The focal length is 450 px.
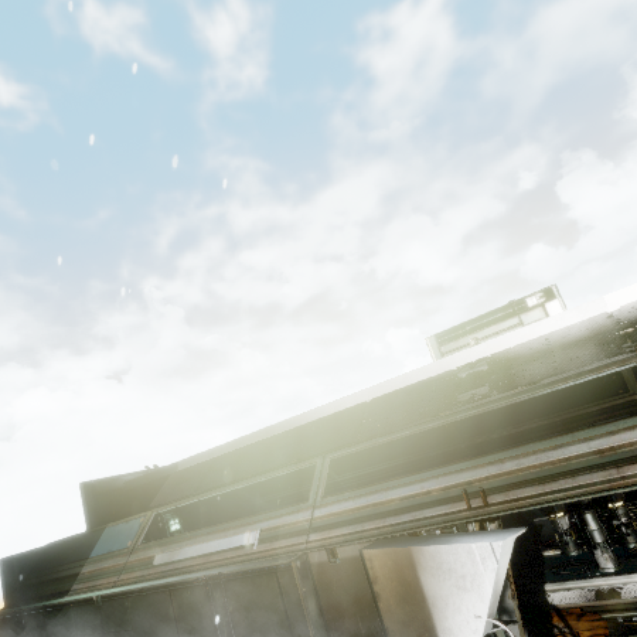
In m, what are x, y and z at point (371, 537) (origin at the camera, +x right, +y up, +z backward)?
(0.51, -2.17, -4.24)

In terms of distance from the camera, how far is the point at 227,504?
43.0ft

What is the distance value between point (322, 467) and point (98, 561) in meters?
4.57

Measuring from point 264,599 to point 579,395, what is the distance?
7.63m

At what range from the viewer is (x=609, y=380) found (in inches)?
351

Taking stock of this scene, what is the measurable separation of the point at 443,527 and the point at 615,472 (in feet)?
4.62

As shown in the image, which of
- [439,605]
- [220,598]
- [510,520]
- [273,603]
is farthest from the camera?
[510,520]

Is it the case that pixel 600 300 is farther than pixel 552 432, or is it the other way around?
pixel 552 432

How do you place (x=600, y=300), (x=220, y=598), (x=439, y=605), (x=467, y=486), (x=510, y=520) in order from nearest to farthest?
(x=439, y=605) → (x=467, y=486) → (x=220, y=598) → (x=600, y=300) → (x=510, y=520)

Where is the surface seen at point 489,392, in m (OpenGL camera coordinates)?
(2.18, -1.01, -5.79)

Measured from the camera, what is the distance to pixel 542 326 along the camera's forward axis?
6383 mm

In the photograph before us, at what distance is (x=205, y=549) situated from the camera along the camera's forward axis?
566 centimetres

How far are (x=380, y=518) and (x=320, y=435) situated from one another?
2931 mm

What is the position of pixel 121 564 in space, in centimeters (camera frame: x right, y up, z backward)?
(-308, -387, -663)

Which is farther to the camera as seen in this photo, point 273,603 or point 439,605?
point 273,603

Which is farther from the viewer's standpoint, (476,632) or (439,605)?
(439,605)

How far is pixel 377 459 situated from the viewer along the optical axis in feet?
37.4

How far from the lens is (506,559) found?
296 cm

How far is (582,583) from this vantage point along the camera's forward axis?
27.7ft

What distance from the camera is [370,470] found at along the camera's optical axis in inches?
461

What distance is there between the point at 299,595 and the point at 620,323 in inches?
190

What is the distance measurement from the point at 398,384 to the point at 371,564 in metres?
3.80

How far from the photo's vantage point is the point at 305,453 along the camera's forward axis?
7065 mm
